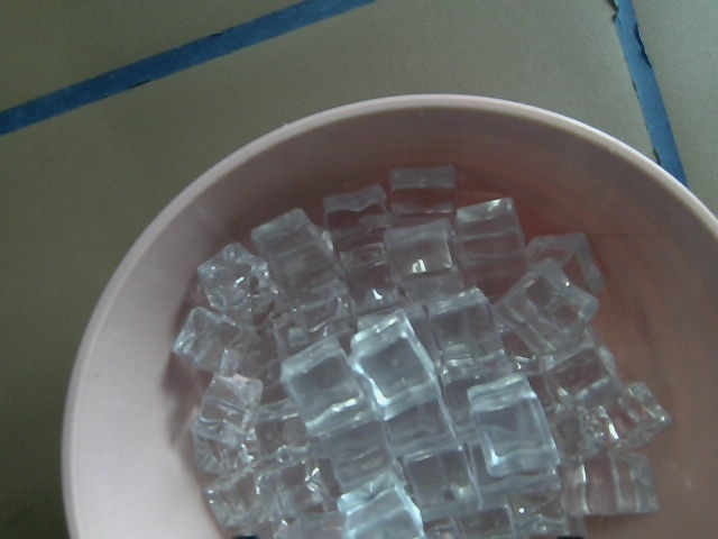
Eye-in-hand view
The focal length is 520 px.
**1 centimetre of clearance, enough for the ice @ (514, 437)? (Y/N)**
N.

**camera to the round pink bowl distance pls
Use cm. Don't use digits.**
Sixteen centimetres.

